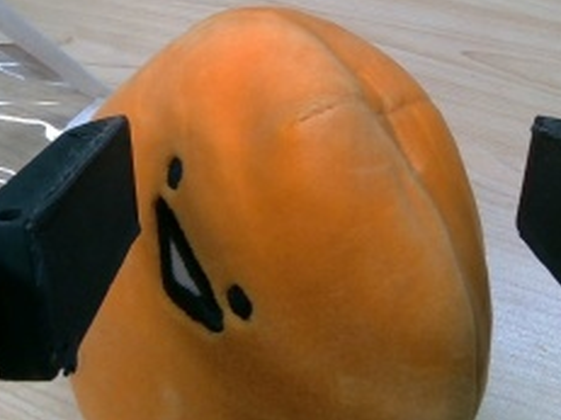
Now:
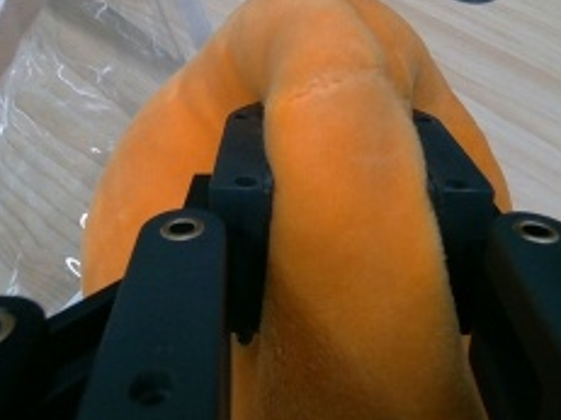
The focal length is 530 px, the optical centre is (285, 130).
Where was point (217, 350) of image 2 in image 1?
on the gripper
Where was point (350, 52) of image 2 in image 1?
moved
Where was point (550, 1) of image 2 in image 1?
out of view
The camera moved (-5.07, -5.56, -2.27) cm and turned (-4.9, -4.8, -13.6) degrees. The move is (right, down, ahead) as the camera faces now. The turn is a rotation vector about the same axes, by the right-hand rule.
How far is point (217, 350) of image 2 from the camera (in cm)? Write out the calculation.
Match in image 1: it moves with the camera, so can't triangulate
Depth ≈ 5.4 cm
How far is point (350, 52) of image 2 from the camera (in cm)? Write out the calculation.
Match in image 1: it moved, so can't triangulate
Depth ≈ 9.2 cm
